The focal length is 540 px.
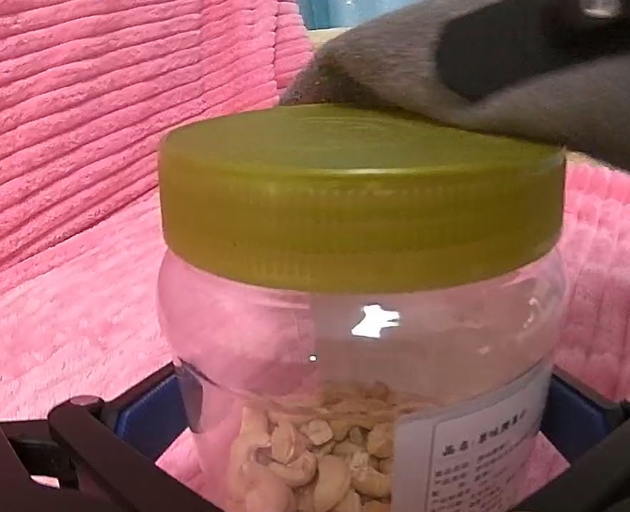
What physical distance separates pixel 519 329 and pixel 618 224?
1.219ft

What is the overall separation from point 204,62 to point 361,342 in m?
0.57

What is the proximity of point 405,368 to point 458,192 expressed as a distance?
31 millimetres

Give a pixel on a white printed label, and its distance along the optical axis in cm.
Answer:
[475, 459], 10.0 cm

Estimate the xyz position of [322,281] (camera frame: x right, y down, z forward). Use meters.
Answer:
(0.001, 0.004, 0.087)

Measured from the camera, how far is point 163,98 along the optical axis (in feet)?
1.79

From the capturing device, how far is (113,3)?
462mm

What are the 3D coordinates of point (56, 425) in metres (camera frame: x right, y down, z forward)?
(-0.048, 0.031, 0.088)

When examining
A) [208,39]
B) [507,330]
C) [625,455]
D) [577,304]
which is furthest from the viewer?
[208,39]

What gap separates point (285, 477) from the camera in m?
0.10

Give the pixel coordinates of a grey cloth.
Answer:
[583, 108]

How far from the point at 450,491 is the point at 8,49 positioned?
0.45 metres

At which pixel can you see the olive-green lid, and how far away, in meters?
(360, 194), 0.082 meters

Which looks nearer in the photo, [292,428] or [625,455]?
[625,455]

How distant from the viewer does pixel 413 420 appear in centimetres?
9.5

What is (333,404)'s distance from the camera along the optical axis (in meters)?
0.10

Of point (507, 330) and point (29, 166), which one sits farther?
point (29, 166)

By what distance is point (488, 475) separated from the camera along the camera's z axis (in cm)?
10.3

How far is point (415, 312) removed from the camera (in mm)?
90

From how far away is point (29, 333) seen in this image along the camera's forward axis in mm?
324

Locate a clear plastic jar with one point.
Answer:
[364,345]
